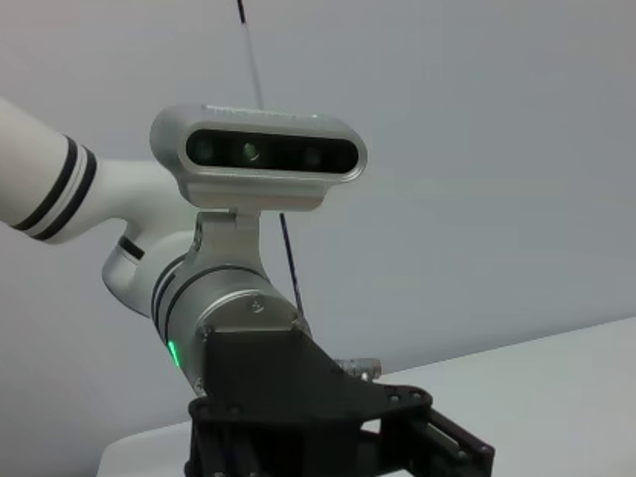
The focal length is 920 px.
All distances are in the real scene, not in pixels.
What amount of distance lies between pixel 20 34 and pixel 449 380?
0.470 metres

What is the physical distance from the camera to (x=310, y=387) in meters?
0.358

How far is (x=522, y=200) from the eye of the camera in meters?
0.868

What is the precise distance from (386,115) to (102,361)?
338 mm

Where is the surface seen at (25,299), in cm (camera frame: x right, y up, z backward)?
(-25.2, -5.3, -82.3)

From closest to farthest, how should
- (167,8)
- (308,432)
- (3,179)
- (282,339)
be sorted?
(308,432) < (282,339) < (3,179) < (167,8)

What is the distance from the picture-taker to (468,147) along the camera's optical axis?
2.812 feet

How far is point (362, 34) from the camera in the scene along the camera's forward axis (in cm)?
83.5

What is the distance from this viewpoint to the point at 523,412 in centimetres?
68.9

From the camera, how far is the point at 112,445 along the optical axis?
2.642ft

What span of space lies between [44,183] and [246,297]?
15.2 centimetres

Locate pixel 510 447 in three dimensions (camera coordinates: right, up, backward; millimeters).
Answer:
(132, -144, -627)

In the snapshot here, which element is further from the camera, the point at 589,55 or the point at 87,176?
the point at 589,55

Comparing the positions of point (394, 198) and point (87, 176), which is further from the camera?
point (394, 198)

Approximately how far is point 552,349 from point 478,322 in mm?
81

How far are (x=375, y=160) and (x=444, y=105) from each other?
81mm

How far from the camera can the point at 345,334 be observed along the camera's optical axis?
873 mm

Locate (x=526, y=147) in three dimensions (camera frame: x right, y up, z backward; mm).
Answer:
(197, 86, -861)

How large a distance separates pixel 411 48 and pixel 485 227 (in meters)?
0.182

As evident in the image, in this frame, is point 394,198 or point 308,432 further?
point 394,198

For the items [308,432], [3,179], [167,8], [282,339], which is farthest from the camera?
[167,8]

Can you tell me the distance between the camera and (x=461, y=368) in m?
0.830

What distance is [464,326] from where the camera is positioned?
881 millimetres
